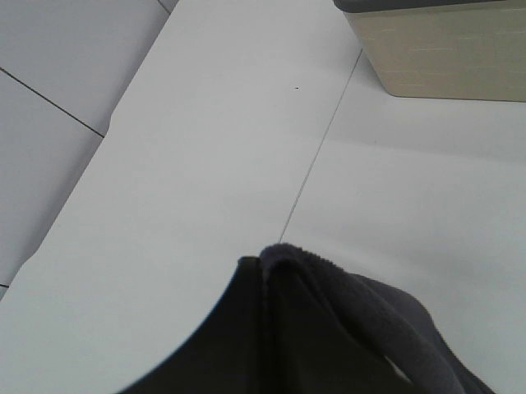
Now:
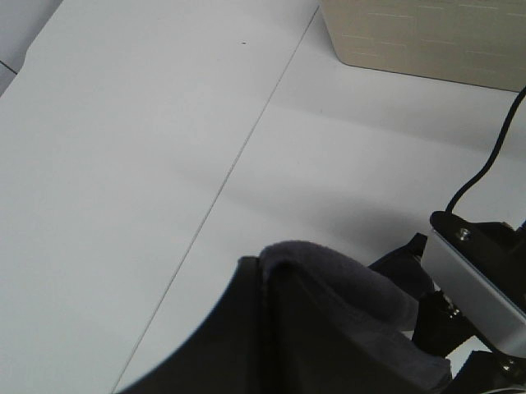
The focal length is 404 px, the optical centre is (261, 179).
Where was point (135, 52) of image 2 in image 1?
[201, 107]
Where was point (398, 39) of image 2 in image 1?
[441, 69]
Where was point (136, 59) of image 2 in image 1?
[202, 113]
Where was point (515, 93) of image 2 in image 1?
out of view
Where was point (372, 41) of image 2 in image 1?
[417, 73]
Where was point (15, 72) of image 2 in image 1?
[102, 136]
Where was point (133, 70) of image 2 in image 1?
[201, 123]
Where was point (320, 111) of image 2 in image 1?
[373, 142]
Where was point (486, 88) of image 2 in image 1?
out of view
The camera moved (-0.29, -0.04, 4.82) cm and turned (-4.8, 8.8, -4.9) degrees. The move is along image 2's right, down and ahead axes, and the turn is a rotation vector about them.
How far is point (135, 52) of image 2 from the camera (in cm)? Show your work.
Match in image 1: (201, 107)
Lens distortion: small
Corrected for the turn = (201, 107) rotated by (4.8, -8.8, 4.9) degrees = (142, 60)
Parallax in y = 60 - 52 = 8 px, too small to triangulate
Depth: about 75.7 cm
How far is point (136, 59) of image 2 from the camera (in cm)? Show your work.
Match in image 1: (202, 113)
Lens distortion: small
Corrected for the turn = (202, 113) rotated by (4.8, -8.8, 4.9) degrees = (143, 67)
Parallax in y = 67 - 59 = 8 px, too small to triangulate
Depth: about 74.8 cm
